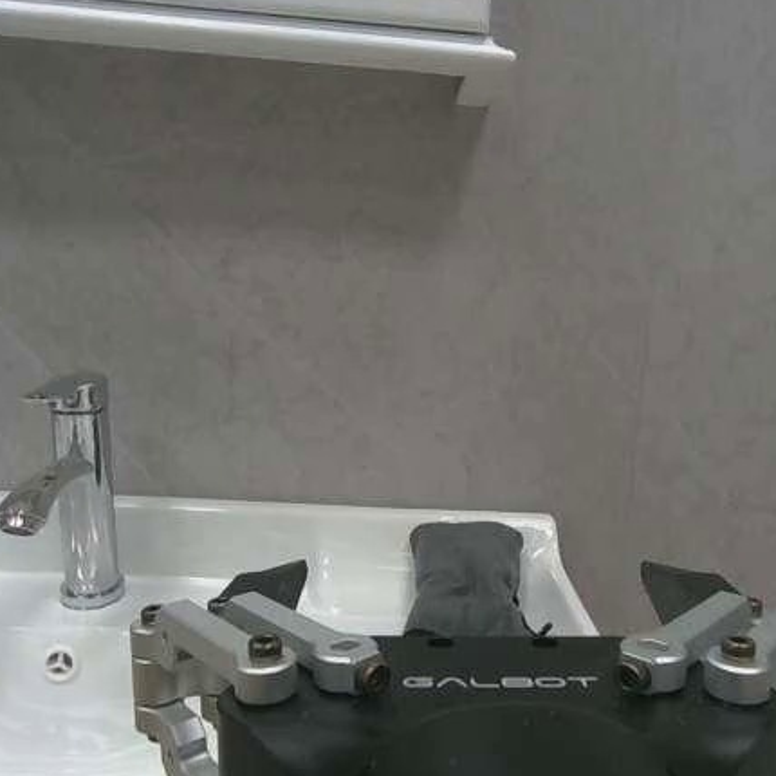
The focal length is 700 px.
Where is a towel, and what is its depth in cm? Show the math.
Pixel: (466, 576)
Edges: (414, 579), (520, 579)
Size in the image = 520 - 414 = 106 px
Real size: about 8.5 cm
Distance = focal length * real size / size in the image = 700 * 8.5 / 106 = 56.1 cm
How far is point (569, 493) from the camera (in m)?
0.68
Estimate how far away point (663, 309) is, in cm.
64.3
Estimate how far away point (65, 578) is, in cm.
57.9
